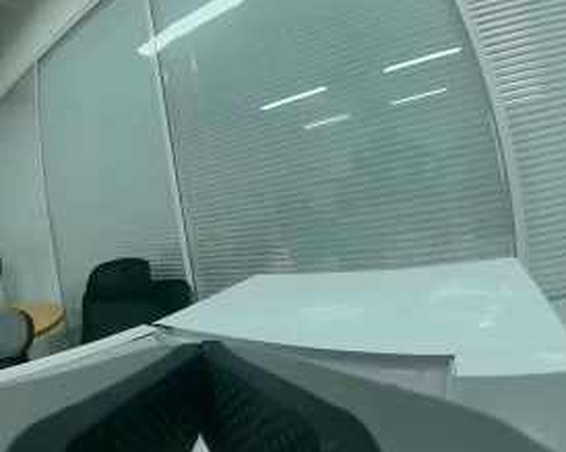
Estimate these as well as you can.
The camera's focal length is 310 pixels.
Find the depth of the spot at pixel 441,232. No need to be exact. 877 millimeters
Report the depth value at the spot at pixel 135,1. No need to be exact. 1100 millimeters
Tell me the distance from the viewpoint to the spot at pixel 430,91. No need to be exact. 822 millimeters
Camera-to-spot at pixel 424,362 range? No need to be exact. 239 millimeters
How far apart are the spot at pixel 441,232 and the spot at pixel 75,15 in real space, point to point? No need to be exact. 1958 millimeters
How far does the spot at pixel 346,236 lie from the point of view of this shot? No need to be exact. 967 millimeters
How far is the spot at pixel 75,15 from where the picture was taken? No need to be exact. 1214 millimeters
